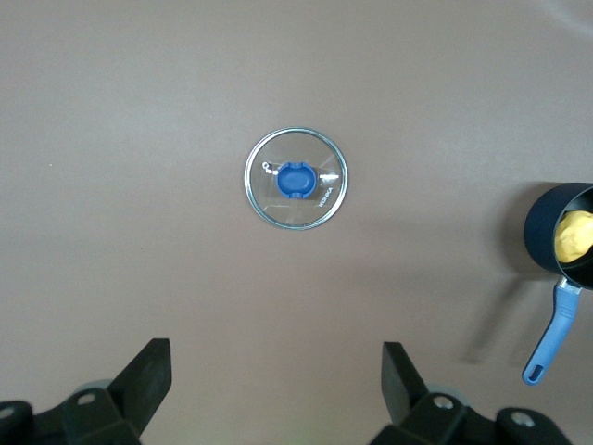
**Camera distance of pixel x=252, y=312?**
Its depth is about 25.4 inches.

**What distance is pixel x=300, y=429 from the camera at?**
Pixel x=300, y=429 sits about 26.7 inches away.

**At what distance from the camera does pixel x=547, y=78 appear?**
Looks like 23.1 inches.

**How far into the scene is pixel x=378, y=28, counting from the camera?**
22.7 inches from the camera.

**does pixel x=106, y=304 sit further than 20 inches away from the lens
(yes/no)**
Yes.

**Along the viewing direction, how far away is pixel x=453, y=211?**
About 24.4 inches from the camera.

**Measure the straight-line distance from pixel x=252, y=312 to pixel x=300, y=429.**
Looks like 9.8 inches.

